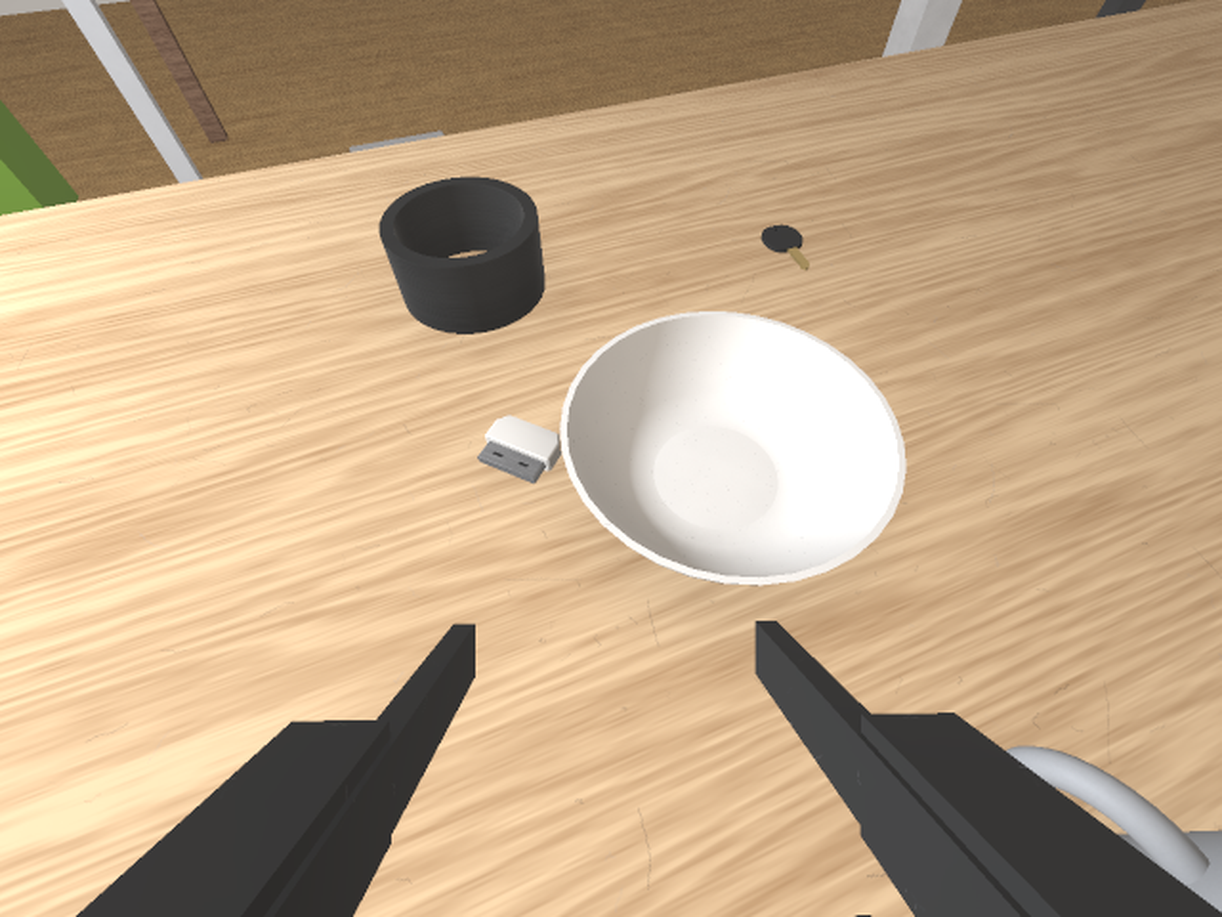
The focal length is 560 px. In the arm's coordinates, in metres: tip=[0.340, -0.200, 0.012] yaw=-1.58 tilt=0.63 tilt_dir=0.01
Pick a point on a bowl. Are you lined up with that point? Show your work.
Bowl: pixel (732, 447)
Where the gripper would land if lowered vertically: (614, 708)
Error right in the picture ≈ 0.063 m
Error up in the picture ≈ 0.124 m
Picture right, in the arm's axes = (cos(yaw), sin(yaw)) = (cos(-1.58), sin(-1.58)) = (-0.009, -1.000)
Picture up, in the arm's axes = (-sin(yaw), cos(yaw)) = (1.000, -0.009)
Move = error right × picture right + error up × picture up = 0.063 × (-0.009, -1.000) + 0.124 × (1.000, -0.009) = (0.123, -0.064) m
New position = tip + move = (0.340, -0.200) + (0.123, -0.064) = (0.463, -0.264) m
Length of the move = √(0.123² + (-0.064)²) = 0.139 m
Lined up (within 0.02 m)? 0.139 ≥ 0.02, so no
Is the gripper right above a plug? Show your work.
Plug: pixel (520, 447)
Where the gripper would land if lowered vertically: (614, 708)
Error right in the picture ≈ -0.045 m
Error up in the picture ≈ 0.120 m
Picture right, in the arm's axes = (cos(yaw), sin(yaw)) = (cos(-1.58), sin(-1.58)) = (-0.009, -1.000)
Picture up, in the arm's axes = (-sin(yaw), cos(yaw)) = (1.000, -0.009)
Move = error right × picture right + error up × picture up = -0.045 × (-0.009, -1.000) + 0.120 × (1.000, -0.009) = (0.120, 0.044) m
New position = tip + move = (0.340, -0.200) + (0.120, 0.044) = (0.460, -0.156) m
Length of the move = √(0.120² + 0.044²) = 0.128 m
Lined up (within 0.02 m)? 0.128 ≥ 0.02, so no
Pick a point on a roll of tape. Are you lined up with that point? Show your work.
Roll of tape: pixel (459, 230)
Where the gripper would land if lowered vertically: (614, 708)
Error right in the picture ≈ -0.099 m
Error up in the picture ≈ 0.296 m
Picture right, in the arm's axes = (cos(yaw), sin(yaw)) = (cos(-1.58), sin(-1.58)) = (-0.009, -1.000)
Picture up, in the arm's axes = (-sin(yaw), cos(yaw)) = (1.000, -0.009)
Move = error right × picture right + error up × picture up = -0.099 × (-0.009, -1.000) + 0.296 × (1.000, -0.009) = (0.297, 0.096) m
New position = tip + move = (0.340, -0.200) + (0.297, 0.096) = (0.637, -0.104) m
Length of the move = √(0.297² + 0.096²) = 0.312 m
Lined up (within 0.02 m)? 0.312 ≥ 0.02, so no
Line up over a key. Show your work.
Key: pixel (785, 243)
Where the gripper would land if lowered vertically: (614, 708)
Error right in the picture ≈ 0.125 m
Error up in the picture ≈ 0.298 m
Picture right, in the arm's axes = (cos(yaw), sin(yaw)) = (cos(-1.58), sin(-1.58)) = (-0.009, -1.000)
Picture up, in the arm's axes = (-sin(yaw), cos(yaw)) = (1.000, -0.009)
Move = error right × picture right + error up × picture up = 0.125 × (-0.009, -1.000) + 0.298 × (1.000, -0.009) = (0.297, -0.128) m
New position = tip + move = (0.340, -0.200) + (0.297, -0.128) = (0.637, -0.328) m
Length of the move = √(0.297² + (-0.128)²) = 0.323 m
Lined up before moving (within 0.02 m)? 0.323 ≥ 0.02, so no
